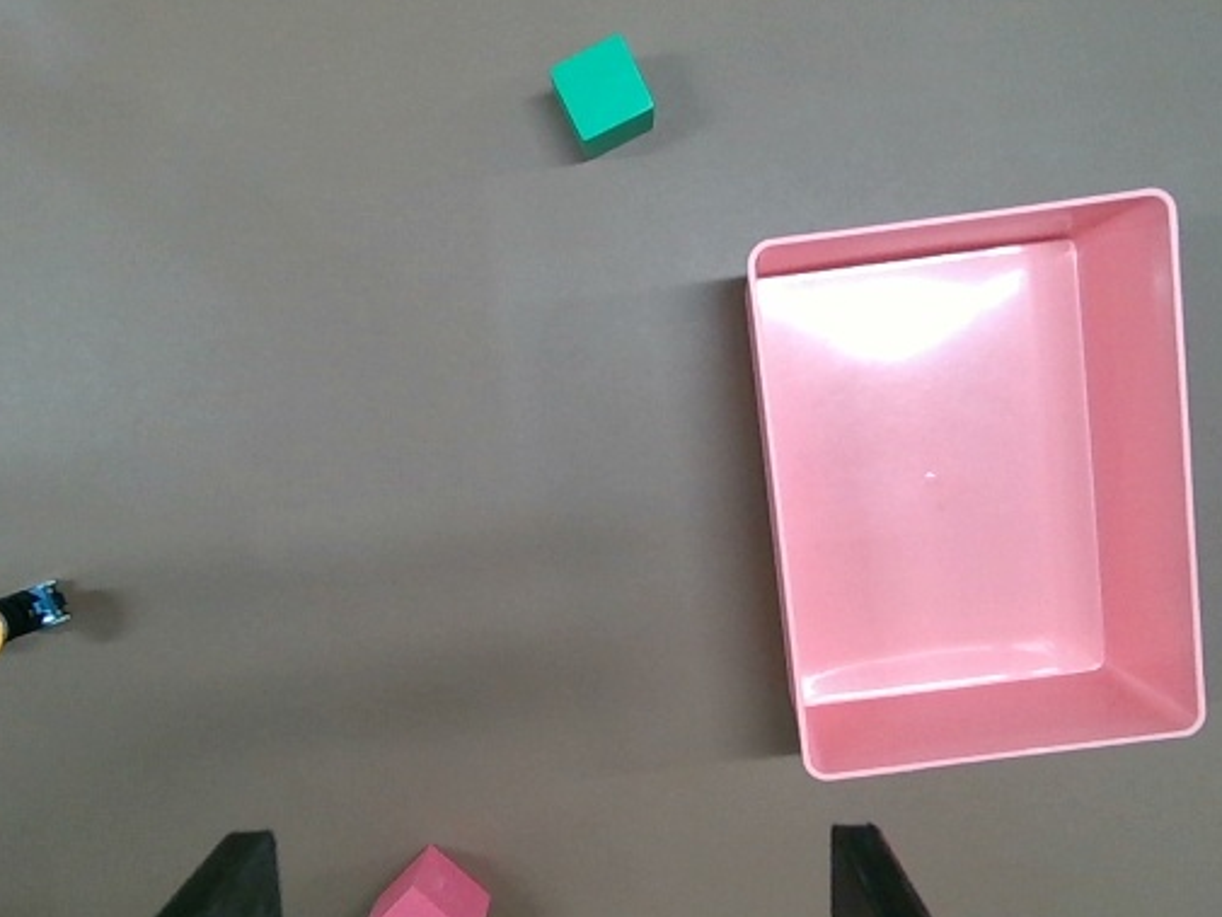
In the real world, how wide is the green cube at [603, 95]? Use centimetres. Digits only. 4.9
